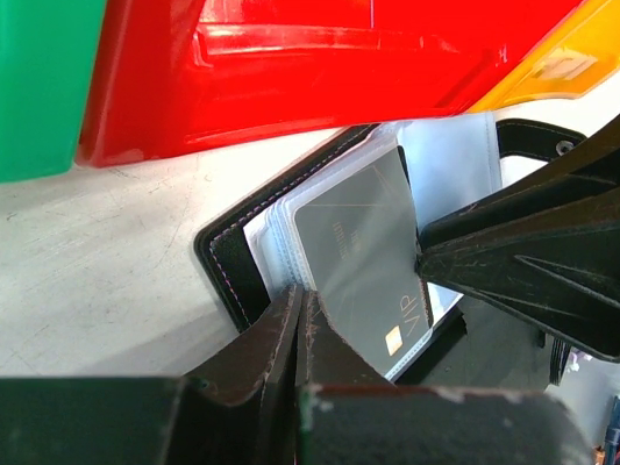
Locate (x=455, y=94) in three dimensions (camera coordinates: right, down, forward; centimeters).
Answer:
(4.3, -4.1, 13.6)

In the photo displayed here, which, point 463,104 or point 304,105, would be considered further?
point 463,104

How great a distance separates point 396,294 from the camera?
0.600 feet

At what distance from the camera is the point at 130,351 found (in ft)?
0.390

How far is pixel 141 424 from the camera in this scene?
31 mm

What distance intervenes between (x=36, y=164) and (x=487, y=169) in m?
0.197

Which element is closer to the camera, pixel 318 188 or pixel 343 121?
pixel 343 121

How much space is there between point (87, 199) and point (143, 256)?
0.020 metres

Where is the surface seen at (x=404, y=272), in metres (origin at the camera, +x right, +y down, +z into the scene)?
(0.038, 0.016, 0.184)

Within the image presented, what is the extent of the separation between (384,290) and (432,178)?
0.051 m

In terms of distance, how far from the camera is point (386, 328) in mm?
183

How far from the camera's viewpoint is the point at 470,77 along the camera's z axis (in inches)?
5.16

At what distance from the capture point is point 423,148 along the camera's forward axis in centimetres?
18.2

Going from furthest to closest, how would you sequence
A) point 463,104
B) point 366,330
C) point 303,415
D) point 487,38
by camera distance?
1. point 366,330
2. point 463,104
3. point 487,38
4. point 303,415

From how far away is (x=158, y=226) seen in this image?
0.119m

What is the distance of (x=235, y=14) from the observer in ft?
0.393

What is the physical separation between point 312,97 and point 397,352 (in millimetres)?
129

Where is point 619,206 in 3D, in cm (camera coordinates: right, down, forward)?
(9.7, -0.8, 14.1)

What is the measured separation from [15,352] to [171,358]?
0.039 meters

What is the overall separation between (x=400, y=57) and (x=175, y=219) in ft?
0.227

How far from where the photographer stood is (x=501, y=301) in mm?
178

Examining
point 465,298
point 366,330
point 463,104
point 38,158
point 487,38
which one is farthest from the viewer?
point 465,298
